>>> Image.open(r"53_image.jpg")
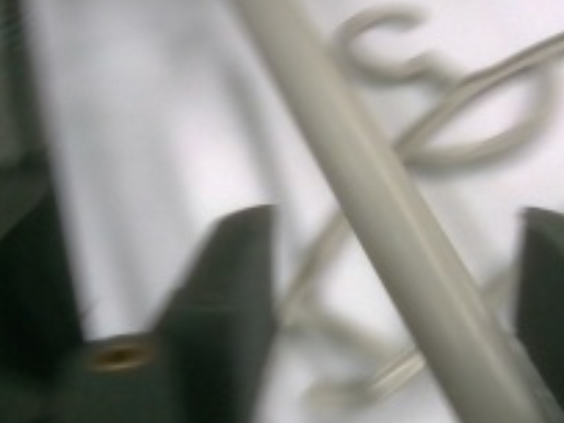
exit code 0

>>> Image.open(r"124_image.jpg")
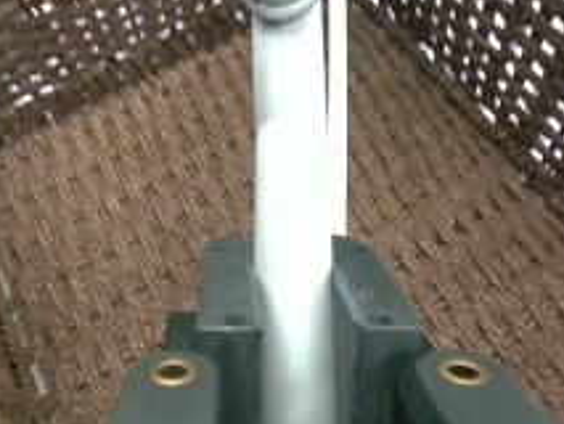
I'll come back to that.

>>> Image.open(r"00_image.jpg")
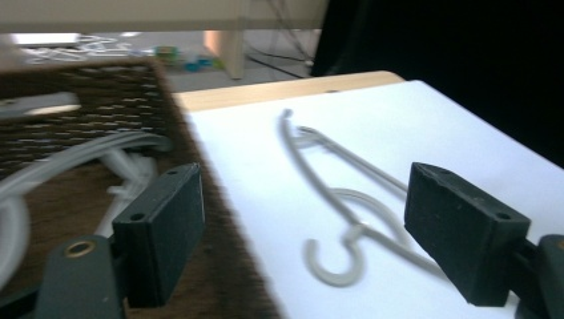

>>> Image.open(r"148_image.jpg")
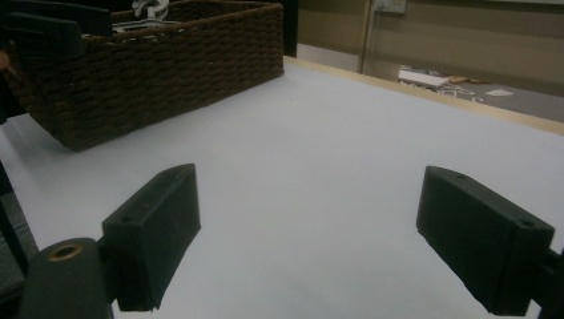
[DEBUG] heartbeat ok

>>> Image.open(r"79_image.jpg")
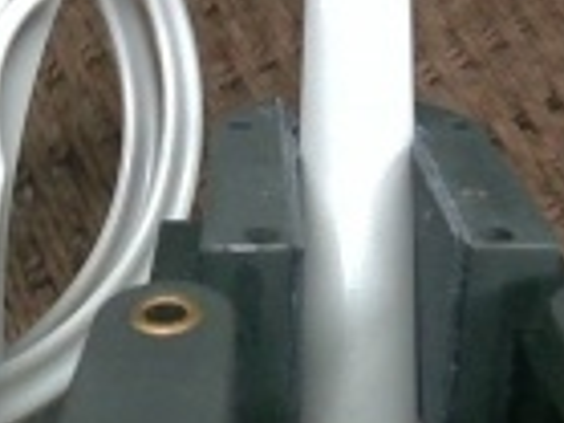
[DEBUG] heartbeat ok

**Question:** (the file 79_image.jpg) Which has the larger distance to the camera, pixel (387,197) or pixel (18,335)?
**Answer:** Pixel (18,335)

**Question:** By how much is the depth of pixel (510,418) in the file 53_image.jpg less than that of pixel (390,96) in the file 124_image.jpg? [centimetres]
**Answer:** 22.5 centimeters

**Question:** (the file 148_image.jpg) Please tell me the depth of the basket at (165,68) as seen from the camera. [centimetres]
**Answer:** 38.6 centimeters

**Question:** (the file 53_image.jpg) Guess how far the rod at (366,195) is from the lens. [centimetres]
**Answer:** 12.7 centimeters

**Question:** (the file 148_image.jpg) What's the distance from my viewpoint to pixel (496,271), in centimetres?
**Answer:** 6.9 centimeters

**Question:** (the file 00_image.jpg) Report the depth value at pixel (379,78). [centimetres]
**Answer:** 72.8 centimeters

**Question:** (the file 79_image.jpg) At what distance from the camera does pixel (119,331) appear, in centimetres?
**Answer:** 7.0 centimeters

